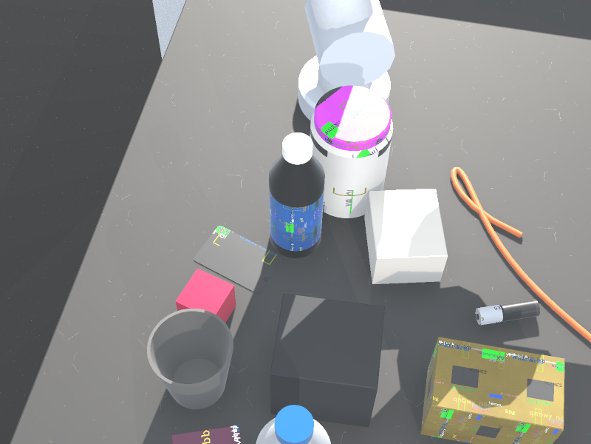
Input: Tell me the distance from the camera to point (x=321, y=303). Answer in mm.
Output: 818
Input: Camera distance of the jar at pixel (x=351, y=146)? Answer in mm.
Output: 881
Input: Report the depth value at the cup at pixel (x=191, y=356). Answer in mm.
Output: 881
Input: Is distance camera to the bottle at pixel (x=296, y=198) smaller than 600 mm? True or false?
Output: false
Input: depth of the block at pixel (x=207, y=295)
Answer in mm.
Output: 882
